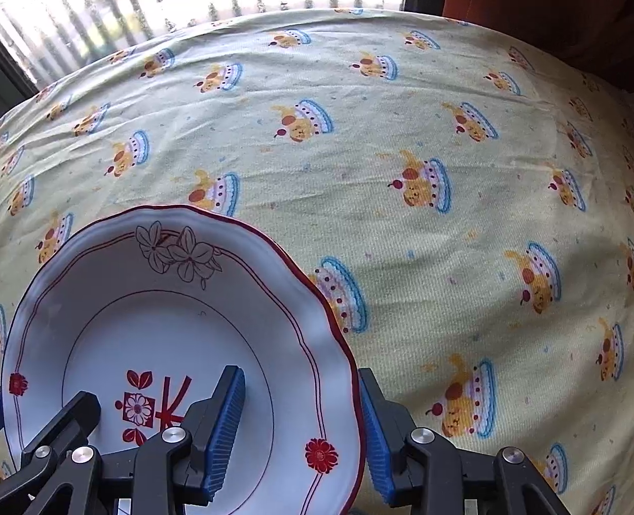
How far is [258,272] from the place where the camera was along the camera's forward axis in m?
0.117

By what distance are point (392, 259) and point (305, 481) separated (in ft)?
0.333

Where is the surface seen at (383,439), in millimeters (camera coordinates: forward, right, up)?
(76, 20, -51)

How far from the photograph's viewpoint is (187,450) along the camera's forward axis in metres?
0.067

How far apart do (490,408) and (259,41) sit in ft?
0.981

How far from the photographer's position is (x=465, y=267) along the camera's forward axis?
140 mm

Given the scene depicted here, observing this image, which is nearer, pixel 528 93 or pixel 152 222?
pixel 152 222

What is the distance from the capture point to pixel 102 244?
122 mm

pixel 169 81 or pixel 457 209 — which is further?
pixel 169 81

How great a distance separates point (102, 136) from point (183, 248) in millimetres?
149

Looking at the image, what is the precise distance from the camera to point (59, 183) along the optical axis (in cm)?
16.8

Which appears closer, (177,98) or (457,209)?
(457,209)

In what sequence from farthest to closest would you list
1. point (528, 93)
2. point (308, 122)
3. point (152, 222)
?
point (528, 93) → point (308, 122) → point (152, 222)

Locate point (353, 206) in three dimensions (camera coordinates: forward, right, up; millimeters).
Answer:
(153, 18, 26)

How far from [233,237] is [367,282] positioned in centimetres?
6.1

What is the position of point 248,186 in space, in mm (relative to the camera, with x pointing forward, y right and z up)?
(158, -35, 38)

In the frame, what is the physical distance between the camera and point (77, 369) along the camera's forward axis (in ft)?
0.378

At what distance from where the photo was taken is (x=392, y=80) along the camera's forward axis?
19.4 centimetres

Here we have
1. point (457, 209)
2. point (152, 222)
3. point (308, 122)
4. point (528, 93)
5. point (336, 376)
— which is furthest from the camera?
point (528, 93)

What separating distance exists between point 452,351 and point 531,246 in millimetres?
79

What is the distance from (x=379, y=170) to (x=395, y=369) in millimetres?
102

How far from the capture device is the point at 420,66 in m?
0.204

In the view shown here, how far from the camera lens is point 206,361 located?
4.77 inches
